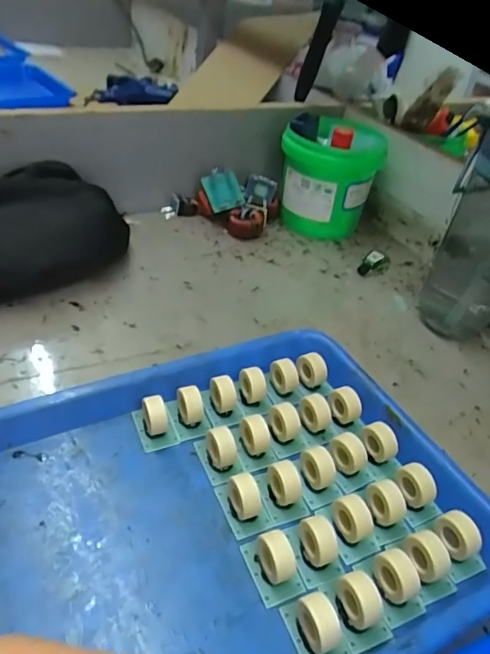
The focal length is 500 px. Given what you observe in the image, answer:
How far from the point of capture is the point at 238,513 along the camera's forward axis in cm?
31.9

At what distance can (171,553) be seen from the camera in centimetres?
30.9

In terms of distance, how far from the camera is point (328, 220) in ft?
2.055

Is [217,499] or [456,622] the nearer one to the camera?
[456,622]

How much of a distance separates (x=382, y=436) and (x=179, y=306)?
231 millimetres

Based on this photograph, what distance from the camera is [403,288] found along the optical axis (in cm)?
56.7

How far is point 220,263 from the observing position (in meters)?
0.575

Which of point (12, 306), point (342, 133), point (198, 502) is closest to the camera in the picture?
point (198, 502)

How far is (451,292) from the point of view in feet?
1.680

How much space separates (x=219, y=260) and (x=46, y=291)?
193mm

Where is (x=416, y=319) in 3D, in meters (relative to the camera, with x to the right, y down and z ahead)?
(0.179, -0.008, 0.526)

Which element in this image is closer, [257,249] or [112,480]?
[112,480]

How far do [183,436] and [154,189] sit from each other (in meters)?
0.421

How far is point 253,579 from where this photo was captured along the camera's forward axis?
0.982ft

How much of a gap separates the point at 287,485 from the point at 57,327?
0.858 ft

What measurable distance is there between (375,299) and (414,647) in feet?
1.164

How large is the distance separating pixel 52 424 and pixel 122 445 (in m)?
0.052

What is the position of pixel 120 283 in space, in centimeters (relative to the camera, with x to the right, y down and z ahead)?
(-12.8, -4.5, 52.0)

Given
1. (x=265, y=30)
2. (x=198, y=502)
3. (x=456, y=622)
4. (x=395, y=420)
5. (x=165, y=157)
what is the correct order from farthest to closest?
1. (x=265, y=30)
2. (x=165, y=157)
3. (x=395, y=420)
4. (x=198, y=502)
5. (x=456, y=622)

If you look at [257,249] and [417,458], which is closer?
[417,458]

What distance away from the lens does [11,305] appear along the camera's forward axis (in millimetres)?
472

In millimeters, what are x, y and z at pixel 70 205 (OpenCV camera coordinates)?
(-178, -124, 513)

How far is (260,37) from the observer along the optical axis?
932 millimetres
